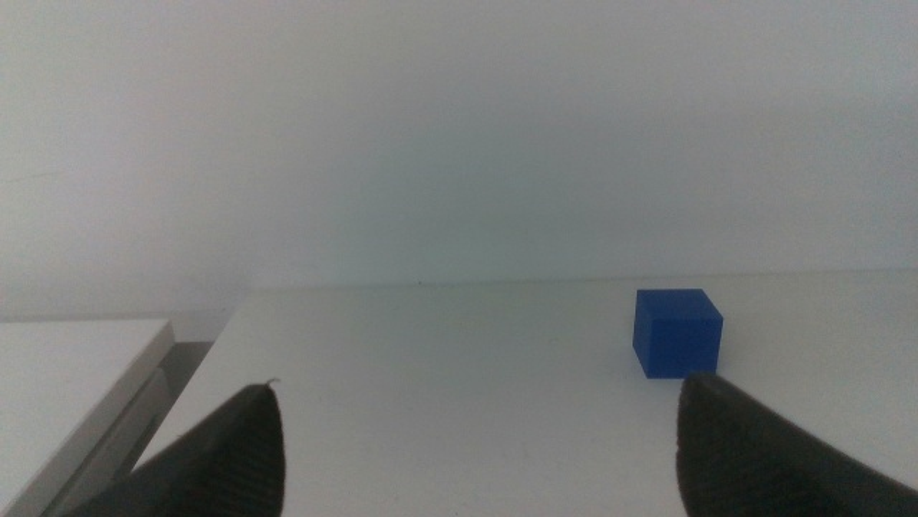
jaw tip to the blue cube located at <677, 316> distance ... 0.374 m
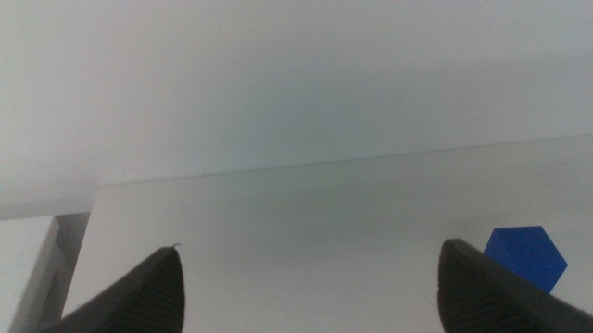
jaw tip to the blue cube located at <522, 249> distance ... 0.376 m
